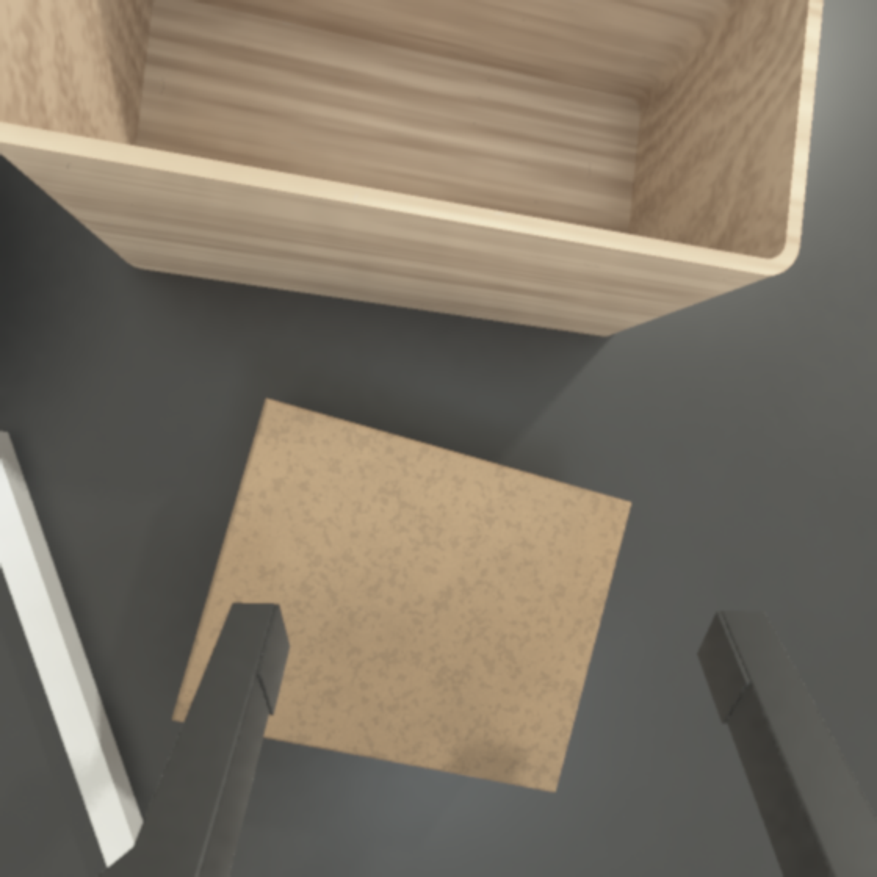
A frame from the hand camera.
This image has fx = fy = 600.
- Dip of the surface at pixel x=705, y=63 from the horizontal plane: 90 degrees
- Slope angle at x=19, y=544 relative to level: 1 degree
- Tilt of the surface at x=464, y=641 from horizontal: 0 degrees
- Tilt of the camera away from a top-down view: 10 degrees
